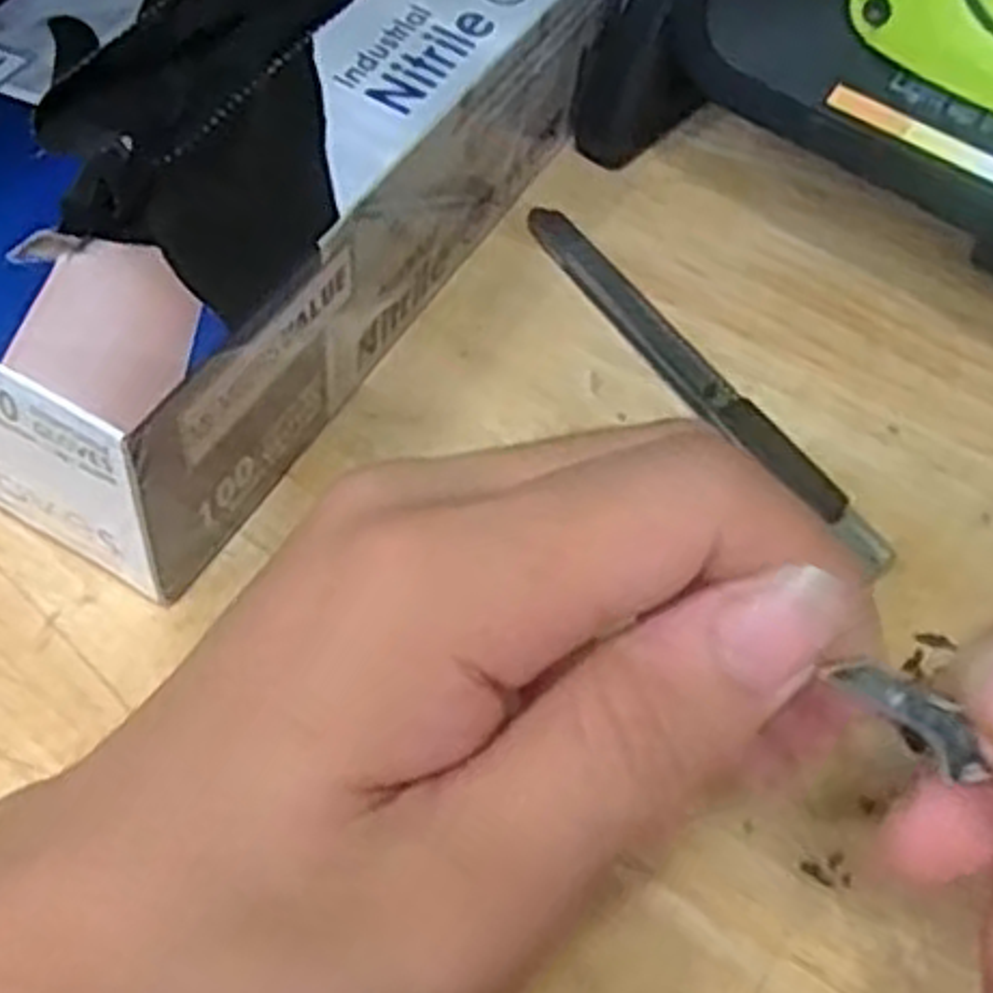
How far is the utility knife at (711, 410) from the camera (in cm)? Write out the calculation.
Edges: (528, 214), (885, 567)
Physical size across the line of sight ≈ 12.6 cm
Size in the image = √((885 − 528)² + (567 − 214)²) = 502 px
Focal length ≈ 1220 px
Distance from the camera = focal length × physical size ÷ size in the image = 1220 × 12.6 ÷ 502 = 30.6 cm
